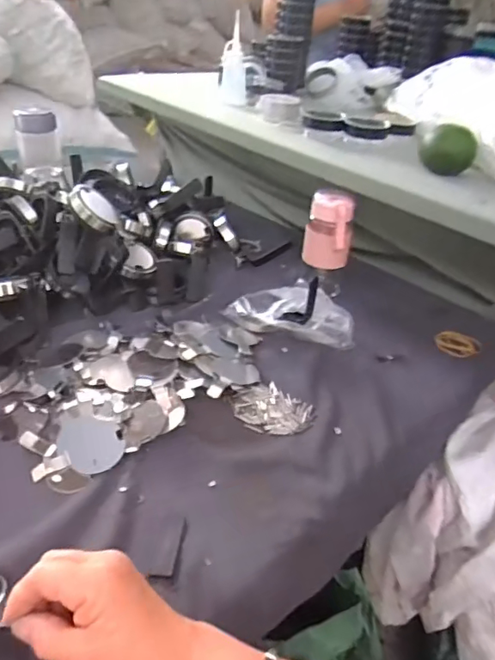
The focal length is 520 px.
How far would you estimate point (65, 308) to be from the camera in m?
0.678

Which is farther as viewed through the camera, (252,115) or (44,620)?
(252,115)

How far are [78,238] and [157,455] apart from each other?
1.095 ft

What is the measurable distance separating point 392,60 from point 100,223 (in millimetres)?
838

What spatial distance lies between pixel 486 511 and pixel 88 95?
98.00 inches

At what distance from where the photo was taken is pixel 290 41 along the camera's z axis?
3.314 feet

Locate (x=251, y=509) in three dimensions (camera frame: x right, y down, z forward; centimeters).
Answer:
(0.3, 15.7, 45.2)

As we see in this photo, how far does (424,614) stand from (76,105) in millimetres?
2574

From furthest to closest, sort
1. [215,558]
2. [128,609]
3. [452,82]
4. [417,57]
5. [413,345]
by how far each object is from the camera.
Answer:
[417,57] > [452,82] > [413,345] > [215,558] > [128,609]

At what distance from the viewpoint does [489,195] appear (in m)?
0.654

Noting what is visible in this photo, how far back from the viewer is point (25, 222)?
0.676m

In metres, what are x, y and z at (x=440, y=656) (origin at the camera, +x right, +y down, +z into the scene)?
(0.288, 0.487, 0.769)

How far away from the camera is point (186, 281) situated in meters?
0.746

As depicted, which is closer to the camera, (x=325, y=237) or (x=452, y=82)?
(x=325, y=237)

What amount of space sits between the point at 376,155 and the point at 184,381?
49.8 centimetres

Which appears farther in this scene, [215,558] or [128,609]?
[215,558]

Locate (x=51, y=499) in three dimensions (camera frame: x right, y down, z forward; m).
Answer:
(-0.174, 0.151, 0.458)

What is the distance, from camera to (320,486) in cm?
47.9

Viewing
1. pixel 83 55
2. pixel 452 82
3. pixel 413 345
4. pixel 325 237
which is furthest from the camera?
pixel 83 55

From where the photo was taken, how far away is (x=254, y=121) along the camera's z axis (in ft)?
2.901

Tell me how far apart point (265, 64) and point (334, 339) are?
65.0cm

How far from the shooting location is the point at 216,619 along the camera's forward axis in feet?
1.301

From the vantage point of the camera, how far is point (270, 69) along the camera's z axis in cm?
101.3
